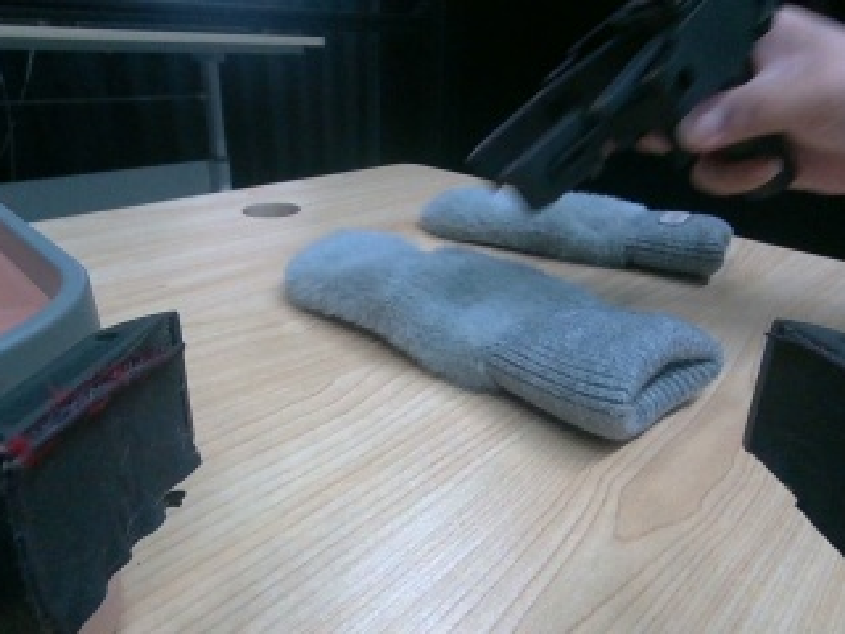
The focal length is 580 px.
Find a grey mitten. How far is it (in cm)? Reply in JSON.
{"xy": [510, 331], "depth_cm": 24.7}
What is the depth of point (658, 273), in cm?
39.0
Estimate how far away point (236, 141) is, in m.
1.893
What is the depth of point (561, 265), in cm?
39.4
